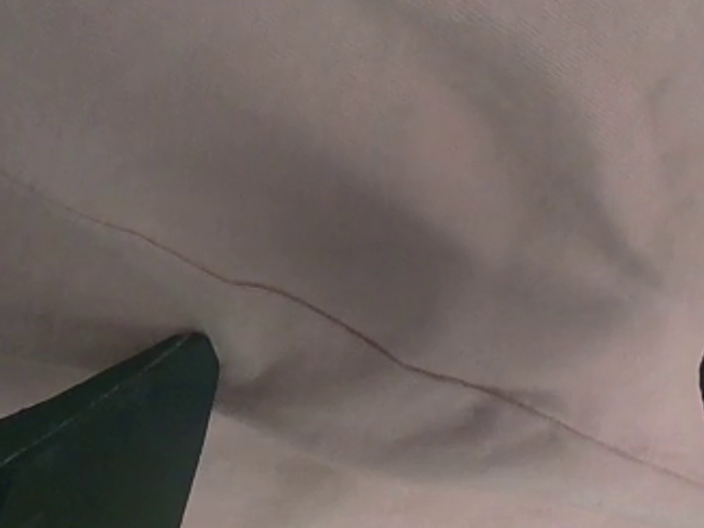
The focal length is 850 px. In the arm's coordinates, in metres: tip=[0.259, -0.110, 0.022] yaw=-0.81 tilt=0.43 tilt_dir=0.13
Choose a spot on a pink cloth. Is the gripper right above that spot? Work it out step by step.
Pink cloth: at (271, 44)
Going straight down, the gripper lands at: (433, 319)
Offset right in the picture: about -0.025 m
Offset up in the picture: about 0.054 m
Picture right, in the arm's axes = (cos(yaw), sin(yaw)) = (cos(-0.81), sin(-0.81)) = (0.689, -0.724)
Picture up, in the arm's axes = (-sin(yaw), cos(yaw)) = (0.724, 0.689)
Move = offset right * picture right + offset up * picture up = -0.025 * (0.689, -0.724) + 0.054 * (0.724, 0.689) = (0.022, 0.055) m
Target = tip + move = (0.259, -0.110) + (0.022, 0.055) = (0.281, -0.055) m
Length of the move = sqrt(0.022^2 + 0.055^2) = 0.059 m
Lined up (within 0.02 m)? 0.059 >= 0.02, so no
